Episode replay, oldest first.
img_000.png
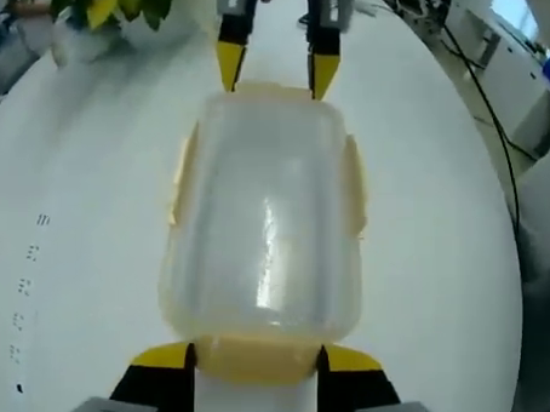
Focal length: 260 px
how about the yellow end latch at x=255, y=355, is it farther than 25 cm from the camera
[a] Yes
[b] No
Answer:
b
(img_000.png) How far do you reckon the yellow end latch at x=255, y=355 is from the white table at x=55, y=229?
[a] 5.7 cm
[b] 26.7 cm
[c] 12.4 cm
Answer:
b
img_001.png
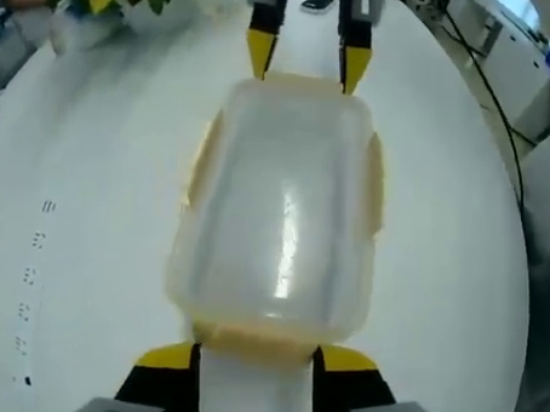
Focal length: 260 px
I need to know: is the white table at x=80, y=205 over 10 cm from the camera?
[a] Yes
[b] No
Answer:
a
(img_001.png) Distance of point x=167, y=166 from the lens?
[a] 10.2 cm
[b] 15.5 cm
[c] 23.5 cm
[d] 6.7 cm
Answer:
c
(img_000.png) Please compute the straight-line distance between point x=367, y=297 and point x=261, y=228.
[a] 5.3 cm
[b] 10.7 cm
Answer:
b
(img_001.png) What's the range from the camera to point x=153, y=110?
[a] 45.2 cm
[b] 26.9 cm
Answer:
b
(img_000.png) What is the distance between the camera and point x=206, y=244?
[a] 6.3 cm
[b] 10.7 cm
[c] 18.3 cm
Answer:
c
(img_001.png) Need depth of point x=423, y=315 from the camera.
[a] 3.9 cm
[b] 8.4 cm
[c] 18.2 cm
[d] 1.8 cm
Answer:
c
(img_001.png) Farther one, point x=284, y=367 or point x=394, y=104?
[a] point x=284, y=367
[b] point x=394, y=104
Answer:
b
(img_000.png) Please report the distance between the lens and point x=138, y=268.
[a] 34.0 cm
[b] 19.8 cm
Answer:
b
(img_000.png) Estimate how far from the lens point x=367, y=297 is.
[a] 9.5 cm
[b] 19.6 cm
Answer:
b
